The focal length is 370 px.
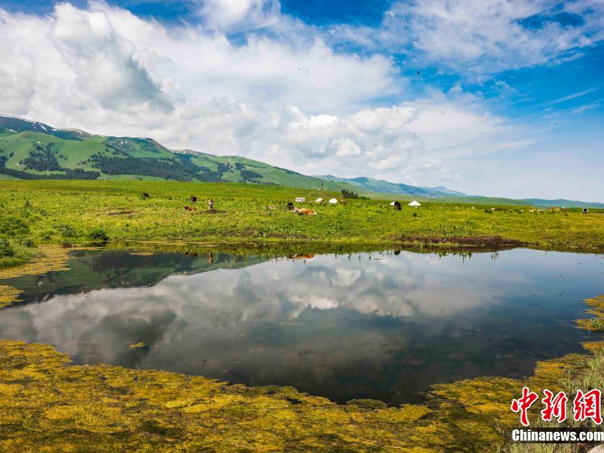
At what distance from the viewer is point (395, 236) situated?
165ft

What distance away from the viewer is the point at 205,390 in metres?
10.9

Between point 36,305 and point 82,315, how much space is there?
3688 millimetres

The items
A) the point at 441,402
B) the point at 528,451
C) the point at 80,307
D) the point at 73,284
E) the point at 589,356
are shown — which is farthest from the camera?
the point at 73,284

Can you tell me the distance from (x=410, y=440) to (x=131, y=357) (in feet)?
32.2

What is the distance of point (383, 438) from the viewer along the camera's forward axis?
341 inches

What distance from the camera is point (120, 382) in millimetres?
11289

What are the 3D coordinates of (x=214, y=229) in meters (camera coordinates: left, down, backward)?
(12.28, 0.38, -51.56)

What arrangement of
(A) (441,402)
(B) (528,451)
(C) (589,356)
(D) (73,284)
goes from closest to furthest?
(B) (528,451) → (A) (441,402) → (C) (589,356) → (D) (73,284)

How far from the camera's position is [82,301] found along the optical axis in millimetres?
20101

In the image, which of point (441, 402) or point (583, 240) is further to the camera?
point (583, 240)

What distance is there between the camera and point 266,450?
8.12 m

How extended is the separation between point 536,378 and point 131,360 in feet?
44.8

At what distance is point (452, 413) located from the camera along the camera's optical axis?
32.6 ft

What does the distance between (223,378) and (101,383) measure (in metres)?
3.66

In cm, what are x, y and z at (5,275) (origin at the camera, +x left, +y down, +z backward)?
(2091, 349, -2579)

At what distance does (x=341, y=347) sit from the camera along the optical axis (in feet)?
47.6

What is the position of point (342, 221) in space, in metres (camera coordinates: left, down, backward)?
(-6.37, -0.73, -58.64)

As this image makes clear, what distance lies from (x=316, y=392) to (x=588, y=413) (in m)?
6.68

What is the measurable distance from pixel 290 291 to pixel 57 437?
15442mm

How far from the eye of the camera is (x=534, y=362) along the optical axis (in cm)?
1334

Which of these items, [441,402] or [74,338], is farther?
[74,338]

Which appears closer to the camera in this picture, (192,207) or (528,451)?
(528,451)
